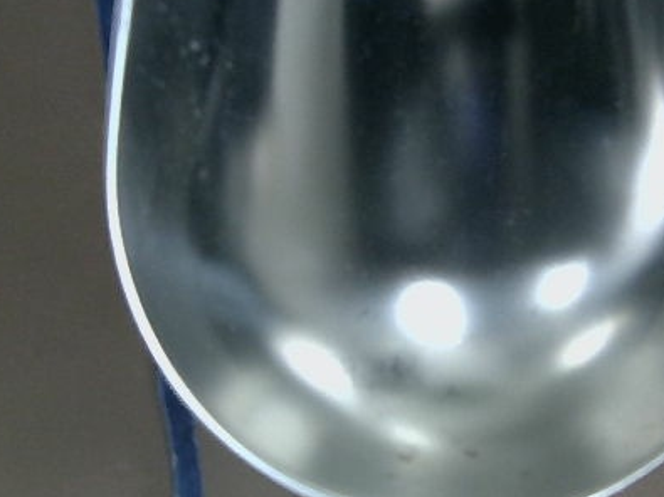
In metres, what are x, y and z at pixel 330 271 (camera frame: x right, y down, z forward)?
(0.000, 0.004, 0.133)

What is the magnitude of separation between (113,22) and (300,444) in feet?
0.261

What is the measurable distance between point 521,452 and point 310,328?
40 mm

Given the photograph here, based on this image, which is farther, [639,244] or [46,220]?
[46,220]

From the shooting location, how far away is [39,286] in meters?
0.161

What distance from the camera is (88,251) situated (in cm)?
15.9

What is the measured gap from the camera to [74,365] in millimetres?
165

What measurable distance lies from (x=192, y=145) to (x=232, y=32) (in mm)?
20

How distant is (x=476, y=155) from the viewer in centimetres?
13.7

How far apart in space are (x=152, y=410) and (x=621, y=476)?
0.321 ft

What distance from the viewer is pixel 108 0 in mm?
148

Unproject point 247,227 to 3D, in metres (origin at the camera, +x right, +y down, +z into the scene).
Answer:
(-0.014, -0.003, 0.132)

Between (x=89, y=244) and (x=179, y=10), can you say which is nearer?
(x=179, y=10)

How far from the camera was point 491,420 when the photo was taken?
12.5 centimetres

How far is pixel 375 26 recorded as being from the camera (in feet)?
0.449

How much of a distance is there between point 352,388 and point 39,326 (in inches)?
2.87

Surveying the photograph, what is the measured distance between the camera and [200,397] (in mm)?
121

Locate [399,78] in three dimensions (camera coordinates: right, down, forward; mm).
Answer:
(12, -30, 137)

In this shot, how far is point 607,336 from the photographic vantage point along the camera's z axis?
0.431ft

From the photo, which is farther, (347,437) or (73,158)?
(73,158)

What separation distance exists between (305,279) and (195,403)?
0.027m
